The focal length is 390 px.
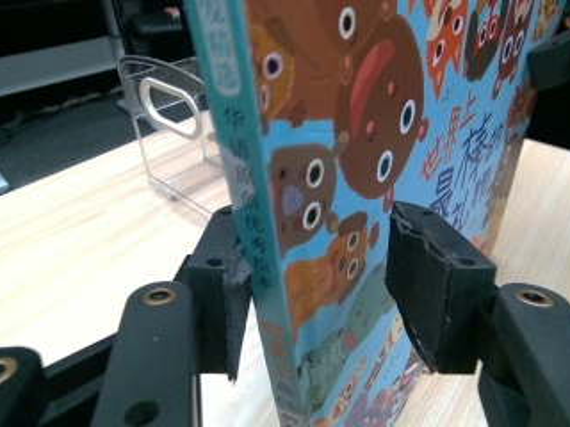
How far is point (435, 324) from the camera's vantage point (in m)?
0.078

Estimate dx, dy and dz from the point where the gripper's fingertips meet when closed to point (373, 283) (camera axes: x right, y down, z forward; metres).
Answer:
(0.018, 0.015, 0.010)

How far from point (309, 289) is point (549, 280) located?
321 mm

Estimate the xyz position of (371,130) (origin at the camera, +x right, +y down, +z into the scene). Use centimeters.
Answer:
(2.0, -1.9, 8.8)

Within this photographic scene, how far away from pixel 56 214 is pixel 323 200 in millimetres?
404

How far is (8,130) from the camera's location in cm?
208.7

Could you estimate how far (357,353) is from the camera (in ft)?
0.438

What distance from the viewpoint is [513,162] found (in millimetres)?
268

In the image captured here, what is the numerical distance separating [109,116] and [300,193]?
247.2 cm

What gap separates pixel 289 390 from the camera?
0.327 ft

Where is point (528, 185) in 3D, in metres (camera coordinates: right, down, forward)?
(0.272, -0.031, 0.427)

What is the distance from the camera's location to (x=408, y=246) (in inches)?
3.45

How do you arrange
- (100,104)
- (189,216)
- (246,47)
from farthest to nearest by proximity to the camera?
(100,104), (189,216), (246,47)

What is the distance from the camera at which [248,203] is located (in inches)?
2.84

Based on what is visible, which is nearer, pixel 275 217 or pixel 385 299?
pixel 275 217

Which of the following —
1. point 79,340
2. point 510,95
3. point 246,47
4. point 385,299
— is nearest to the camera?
point 246,47

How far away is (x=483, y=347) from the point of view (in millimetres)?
71

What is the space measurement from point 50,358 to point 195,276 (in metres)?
0.264

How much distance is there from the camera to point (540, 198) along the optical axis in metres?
0.409

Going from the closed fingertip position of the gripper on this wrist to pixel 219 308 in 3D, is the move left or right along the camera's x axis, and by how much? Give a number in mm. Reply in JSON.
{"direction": "left", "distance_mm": 23}

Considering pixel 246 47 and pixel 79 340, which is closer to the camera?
pixel 246 47

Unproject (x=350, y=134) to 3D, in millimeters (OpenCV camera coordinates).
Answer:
(14, -17, 82)

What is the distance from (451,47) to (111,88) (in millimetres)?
2831

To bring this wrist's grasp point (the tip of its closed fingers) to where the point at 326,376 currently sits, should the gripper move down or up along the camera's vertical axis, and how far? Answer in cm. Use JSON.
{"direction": "down", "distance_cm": 3.9}

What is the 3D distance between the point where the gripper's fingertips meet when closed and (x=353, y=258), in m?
0.017

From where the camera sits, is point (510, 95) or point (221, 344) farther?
point (510, 95)
